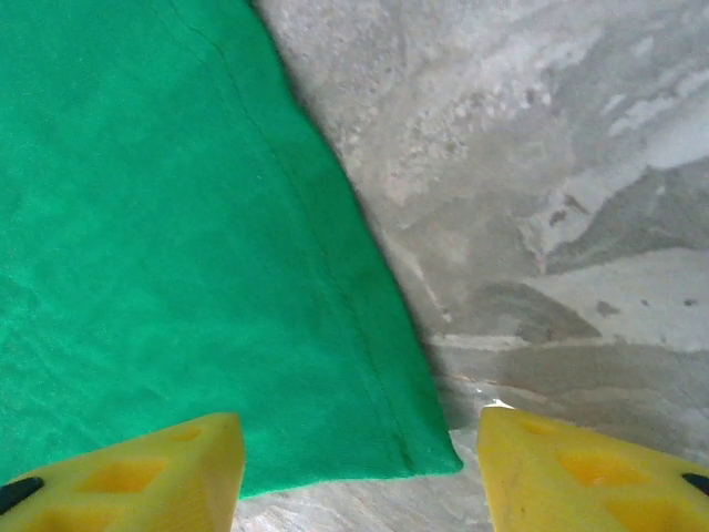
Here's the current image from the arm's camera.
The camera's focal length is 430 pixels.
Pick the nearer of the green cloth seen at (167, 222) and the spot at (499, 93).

the spot at (499, 93)

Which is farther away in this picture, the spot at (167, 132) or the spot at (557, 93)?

the spot at (167, 132)

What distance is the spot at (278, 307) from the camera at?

5 in

